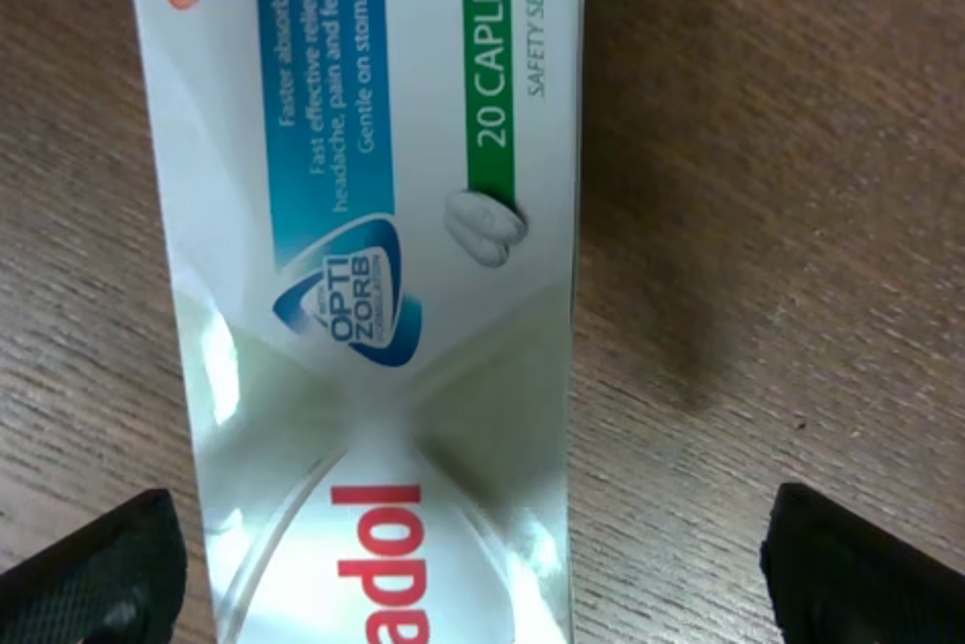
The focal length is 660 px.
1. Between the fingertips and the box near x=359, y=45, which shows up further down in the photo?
the fingertips
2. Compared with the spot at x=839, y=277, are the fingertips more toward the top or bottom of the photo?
bottom
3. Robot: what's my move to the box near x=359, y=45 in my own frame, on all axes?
left by 0.012 meters, up by 0.064 meters, forward by 0.005 meters
